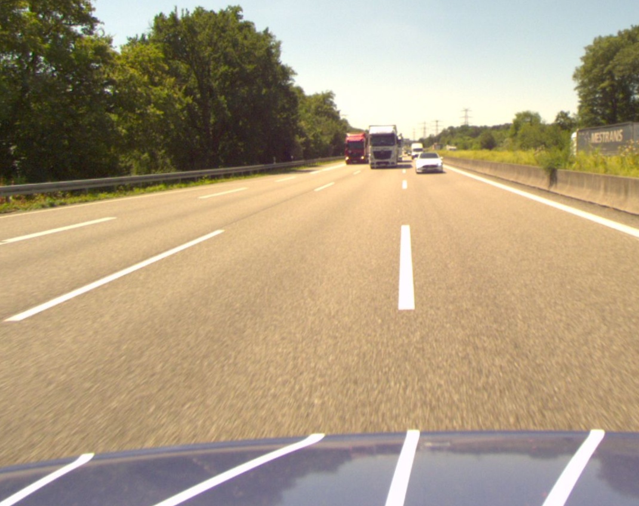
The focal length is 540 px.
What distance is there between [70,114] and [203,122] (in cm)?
2649

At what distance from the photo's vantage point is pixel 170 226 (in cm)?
1389

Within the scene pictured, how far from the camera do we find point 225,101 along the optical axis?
45.2m

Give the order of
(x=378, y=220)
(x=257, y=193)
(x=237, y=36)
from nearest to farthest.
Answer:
(x=378, y=220)
(x=257, y=193)
(x=237, y=36)

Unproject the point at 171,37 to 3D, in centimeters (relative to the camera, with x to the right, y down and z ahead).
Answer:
(-1207, -1813, 4609)

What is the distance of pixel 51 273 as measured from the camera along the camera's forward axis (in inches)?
356

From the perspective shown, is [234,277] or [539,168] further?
[539,168]

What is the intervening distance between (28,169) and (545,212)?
24268 millimetres

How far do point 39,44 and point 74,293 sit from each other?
25503 millimetres

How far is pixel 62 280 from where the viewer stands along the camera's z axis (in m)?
8.47

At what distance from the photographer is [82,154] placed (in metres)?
30.8

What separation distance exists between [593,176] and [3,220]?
53.6ft

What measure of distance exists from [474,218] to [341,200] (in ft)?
21.9

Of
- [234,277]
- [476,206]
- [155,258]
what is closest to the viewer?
[234,277]

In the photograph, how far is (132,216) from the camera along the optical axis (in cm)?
1660

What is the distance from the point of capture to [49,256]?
1051cm

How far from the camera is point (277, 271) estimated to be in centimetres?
808

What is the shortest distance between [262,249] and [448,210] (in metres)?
6.39

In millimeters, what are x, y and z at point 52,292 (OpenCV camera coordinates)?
(-3263, 408, 7790)

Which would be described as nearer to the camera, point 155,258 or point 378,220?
point 155,258

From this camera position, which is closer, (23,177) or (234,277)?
(234,277)

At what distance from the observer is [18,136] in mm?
29158

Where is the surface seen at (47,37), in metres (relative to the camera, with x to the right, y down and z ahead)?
(-16.00, -13.06, 34.33)
